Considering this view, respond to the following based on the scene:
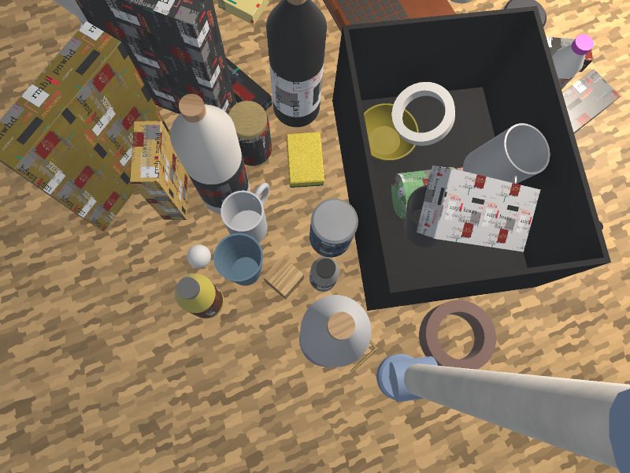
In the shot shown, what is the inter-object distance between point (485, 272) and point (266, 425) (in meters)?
0.45

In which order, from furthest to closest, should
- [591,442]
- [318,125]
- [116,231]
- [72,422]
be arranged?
[318,125]
[116,231]
[72,422]
[591,442]

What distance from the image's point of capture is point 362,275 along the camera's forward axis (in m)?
0.87

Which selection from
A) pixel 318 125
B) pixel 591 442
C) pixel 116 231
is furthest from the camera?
pixel 318 125

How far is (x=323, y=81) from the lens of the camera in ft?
3.19

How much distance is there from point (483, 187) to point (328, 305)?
264 millimetres

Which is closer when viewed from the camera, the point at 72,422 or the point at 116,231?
the point at 72,422

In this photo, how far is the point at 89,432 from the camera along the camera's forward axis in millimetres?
804

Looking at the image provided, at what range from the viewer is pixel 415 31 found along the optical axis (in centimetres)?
77.7

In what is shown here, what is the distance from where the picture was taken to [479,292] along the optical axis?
83.9 cm

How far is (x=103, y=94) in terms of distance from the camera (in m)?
0.68

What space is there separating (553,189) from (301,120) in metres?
0.44

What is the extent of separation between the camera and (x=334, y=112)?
95.6cm

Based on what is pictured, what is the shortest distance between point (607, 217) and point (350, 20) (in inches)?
24.02

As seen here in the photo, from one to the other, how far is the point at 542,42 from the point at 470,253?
353mm

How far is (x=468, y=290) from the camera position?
77.2 cm

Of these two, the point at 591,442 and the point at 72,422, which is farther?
the point at 72,422

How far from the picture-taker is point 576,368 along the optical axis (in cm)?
85.6

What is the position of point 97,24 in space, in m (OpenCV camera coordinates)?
(-0.317, -0.309, 0.738)

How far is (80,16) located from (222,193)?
356mm

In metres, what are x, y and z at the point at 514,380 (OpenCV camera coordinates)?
(0.145, 0.104, 0.369)

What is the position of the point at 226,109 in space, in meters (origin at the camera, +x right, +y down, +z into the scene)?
(-0.157, -0.225, 0.898)

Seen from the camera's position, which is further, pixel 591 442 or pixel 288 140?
pixel 288 140
